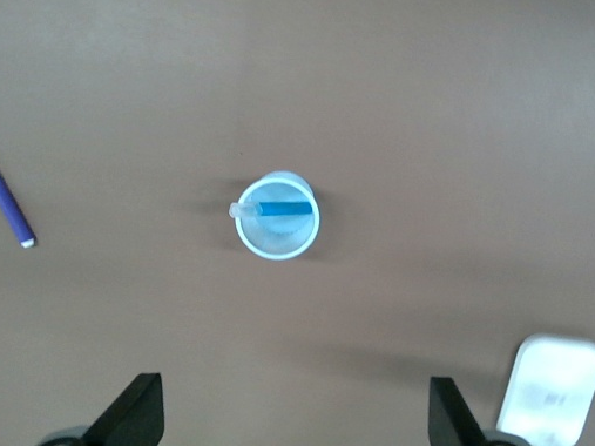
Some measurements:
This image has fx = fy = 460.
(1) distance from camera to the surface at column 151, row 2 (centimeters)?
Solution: 54.0 cm
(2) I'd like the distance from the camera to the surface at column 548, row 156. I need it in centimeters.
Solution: 56.1 cm
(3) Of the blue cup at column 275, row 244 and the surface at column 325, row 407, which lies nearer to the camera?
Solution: the blue cup at column 275, row 244
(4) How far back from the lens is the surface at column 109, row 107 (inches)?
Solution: 22.4 in
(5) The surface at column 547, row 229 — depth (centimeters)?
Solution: 58.2 cm
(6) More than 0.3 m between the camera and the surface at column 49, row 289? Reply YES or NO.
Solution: YES
